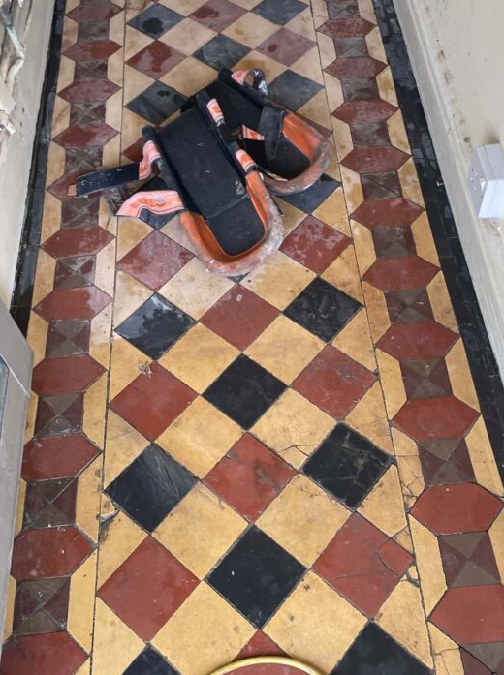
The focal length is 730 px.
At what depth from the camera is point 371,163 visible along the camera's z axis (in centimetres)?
198

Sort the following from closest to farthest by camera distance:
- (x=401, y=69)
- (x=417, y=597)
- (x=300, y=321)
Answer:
(x=417, y=597) → (x=300, y=321) → (x=401, y=69)

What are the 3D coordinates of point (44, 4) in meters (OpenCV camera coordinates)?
(-0.68, -1.09, 2.34)

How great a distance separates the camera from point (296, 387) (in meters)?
1.66

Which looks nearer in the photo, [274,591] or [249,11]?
[274,591]

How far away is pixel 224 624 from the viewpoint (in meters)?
1.43

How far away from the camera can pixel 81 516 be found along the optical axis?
61.3 inches

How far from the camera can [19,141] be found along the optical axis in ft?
6.49

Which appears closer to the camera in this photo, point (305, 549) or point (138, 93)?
point (305, 549)

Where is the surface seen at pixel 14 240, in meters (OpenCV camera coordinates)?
(-0.61, -0.25, 1.87)

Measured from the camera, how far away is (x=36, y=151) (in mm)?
2092

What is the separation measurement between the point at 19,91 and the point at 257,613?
1.50 metres

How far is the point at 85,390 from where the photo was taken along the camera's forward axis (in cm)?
170

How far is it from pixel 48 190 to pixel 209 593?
3.84 feet

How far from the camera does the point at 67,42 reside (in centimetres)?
235

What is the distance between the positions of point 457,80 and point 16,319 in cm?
125

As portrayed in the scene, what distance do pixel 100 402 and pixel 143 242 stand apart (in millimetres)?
457

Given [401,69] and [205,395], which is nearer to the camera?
[205,395]

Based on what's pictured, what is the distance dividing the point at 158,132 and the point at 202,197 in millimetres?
262

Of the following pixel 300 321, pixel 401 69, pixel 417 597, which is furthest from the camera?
pixel 401 69

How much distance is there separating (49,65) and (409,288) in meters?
1.37

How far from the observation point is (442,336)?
1.70 meters

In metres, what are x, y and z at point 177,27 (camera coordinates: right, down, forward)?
(-0.24, -1.02, 2.34)
